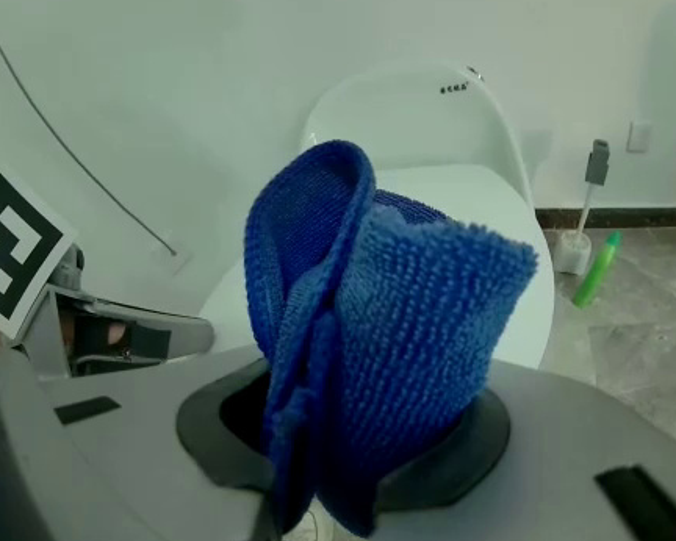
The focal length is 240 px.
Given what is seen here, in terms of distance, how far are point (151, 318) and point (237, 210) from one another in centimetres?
67.9

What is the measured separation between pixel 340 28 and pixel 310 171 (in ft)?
2.444

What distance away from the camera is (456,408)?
0.058 meters

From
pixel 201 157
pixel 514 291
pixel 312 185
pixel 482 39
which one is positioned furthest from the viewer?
pixel 201 157

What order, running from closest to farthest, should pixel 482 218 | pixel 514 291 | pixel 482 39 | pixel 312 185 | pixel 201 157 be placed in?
pixel 514 291
pixel 312 185
pixel 482 218
pixel 482 39
pixel 201 157

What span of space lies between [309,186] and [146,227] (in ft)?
2.116

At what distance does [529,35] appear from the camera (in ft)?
0.978

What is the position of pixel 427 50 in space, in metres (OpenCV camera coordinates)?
(0.242, -0.576, 0.436)

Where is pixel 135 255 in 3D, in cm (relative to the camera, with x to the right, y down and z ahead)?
(-51.1, -1.6, 50.1)

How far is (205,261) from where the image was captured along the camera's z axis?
681 millimetres

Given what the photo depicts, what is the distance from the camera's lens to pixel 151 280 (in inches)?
21.59

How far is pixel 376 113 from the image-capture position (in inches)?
14.54

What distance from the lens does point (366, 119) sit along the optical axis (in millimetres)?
382

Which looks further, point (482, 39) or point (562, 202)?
point (562, 202)

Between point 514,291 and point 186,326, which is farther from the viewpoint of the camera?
point 186,326

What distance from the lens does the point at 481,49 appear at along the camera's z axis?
38.1 centimetres

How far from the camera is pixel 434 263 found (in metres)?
0.044

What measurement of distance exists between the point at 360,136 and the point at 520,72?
507 mm

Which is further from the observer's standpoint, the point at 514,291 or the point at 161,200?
the point at 161,200

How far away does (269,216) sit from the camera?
0.267 ft

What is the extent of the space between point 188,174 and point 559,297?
1125mm

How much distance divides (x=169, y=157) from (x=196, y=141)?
0.095 m

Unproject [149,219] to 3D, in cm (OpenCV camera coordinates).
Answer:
(-48.9, -11.1, 51.5)
